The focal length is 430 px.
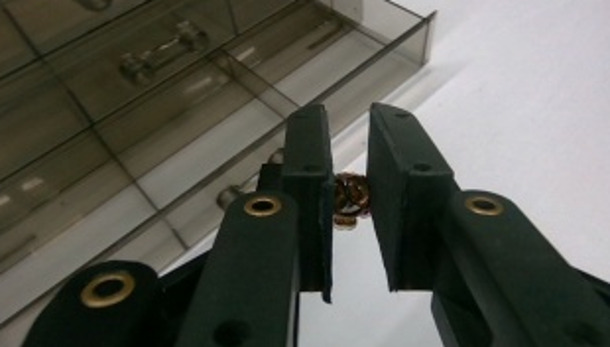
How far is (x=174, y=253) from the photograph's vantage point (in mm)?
168

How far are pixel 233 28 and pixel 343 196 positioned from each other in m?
0.120

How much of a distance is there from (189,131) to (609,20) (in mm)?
235

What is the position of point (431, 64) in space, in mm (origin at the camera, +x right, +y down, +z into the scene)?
(68, -58, 225)

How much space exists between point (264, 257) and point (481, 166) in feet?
0.475

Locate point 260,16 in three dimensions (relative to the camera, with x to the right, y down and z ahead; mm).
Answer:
(-20, -72, 195)

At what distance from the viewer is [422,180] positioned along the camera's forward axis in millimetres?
78

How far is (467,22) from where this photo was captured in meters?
0.241

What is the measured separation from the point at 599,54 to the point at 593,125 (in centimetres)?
5.3

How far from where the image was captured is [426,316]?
0.487 feet

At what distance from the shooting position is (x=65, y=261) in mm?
178

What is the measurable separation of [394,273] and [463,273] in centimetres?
2.0

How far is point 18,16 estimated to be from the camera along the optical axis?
0.431ft

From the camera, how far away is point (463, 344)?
7.2cm

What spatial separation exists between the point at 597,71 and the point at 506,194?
9.4 centimetres

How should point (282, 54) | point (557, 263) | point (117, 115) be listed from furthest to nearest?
point (282, 54)
point (117, 115)
point (557, 263)

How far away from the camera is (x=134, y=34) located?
6.26 inches

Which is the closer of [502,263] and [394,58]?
[502,263]

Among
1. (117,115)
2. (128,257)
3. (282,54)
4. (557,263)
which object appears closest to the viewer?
(557,263)

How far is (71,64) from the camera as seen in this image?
15.0 centimetres

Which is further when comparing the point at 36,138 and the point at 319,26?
the point at 319,26

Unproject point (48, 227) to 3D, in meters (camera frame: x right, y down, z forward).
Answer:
(-0.108, 0.023, 0.183)

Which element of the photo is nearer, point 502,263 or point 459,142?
point 502,263
